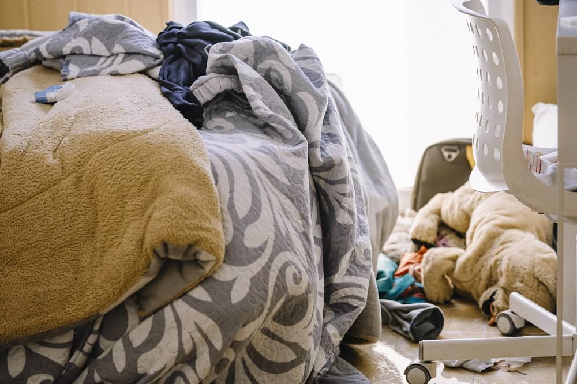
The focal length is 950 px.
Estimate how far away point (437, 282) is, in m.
3.62
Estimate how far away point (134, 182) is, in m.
2.40
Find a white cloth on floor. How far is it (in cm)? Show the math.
Position in the image: (489, 363)
Endpoints: (445, 364), (530, 360)
Apparent span = √((530 - 445)² + (364 - 360)²) = 85 px
Physical span ≈ 27.4 cm
Distance = focal length × physical span / apparent span = 950 × 27.4 / 85 = 306.2 cm
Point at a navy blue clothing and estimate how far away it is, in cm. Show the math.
Position in the image: (191, 60)
Endpoints: (170, 102), (210, 21)
Apparent span = √((210 - 170)² + (102 - 21)²) = 90 px
Physical span ≈ 30.8 cm
Distance = focal length × physical span / apparent span = 950 × 30.8 / 90 = 325.1 cm
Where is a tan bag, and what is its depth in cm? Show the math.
Position in the image: (442, 169)
Endpoints: (412, 207), (470, 139)
Apparent span = √((470 - 412)² + (207 - 139)²) = 89 px
Physical span ≈ 43.3 cm
Distance = focal length × physical span / apparent span = 950 × 43.3 / 89 = 462.2 cm
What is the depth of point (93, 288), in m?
2.38
